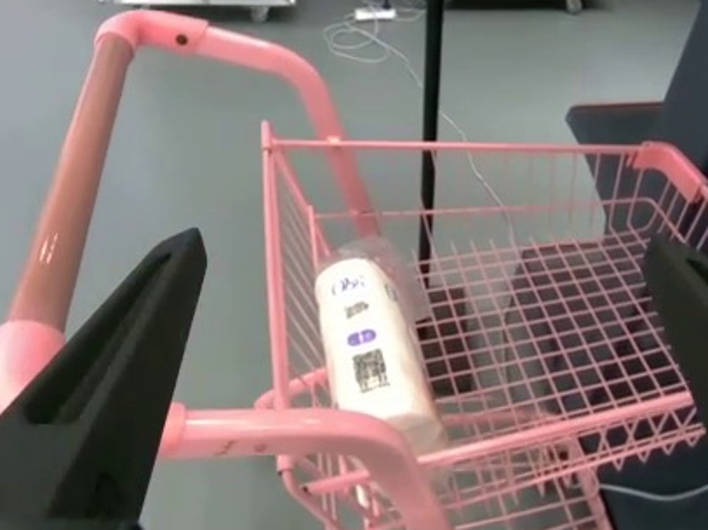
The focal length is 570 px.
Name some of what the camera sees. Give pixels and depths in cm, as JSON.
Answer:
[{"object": "wrapped paper roll", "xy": [373, 346], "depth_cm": 44.9}]

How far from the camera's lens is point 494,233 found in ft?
4.814

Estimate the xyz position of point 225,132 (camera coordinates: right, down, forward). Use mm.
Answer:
(-389, -405, 1813)

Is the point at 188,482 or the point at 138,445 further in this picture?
the point at 188,482

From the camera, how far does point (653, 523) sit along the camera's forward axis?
3.036ft

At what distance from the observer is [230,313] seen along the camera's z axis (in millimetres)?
1365

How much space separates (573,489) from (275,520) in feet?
1.749

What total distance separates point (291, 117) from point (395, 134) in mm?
342

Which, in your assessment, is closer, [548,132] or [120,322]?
[120,322]

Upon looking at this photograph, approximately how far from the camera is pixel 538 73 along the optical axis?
6.637 ft

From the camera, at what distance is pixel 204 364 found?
50.39 inches

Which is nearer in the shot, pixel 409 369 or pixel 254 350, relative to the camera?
pixel 409 369

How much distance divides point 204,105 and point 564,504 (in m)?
1.577

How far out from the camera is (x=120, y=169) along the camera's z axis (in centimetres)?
169.7

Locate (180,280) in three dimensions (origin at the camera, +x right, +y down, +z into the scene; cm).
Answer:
(-3.4, 0.3, 11.7)

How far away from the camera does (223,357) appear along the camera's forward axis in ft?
4.232

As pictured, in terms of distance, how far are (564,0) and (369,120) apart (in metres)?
1.158

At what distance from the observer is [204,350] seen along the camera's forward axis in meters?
1.300
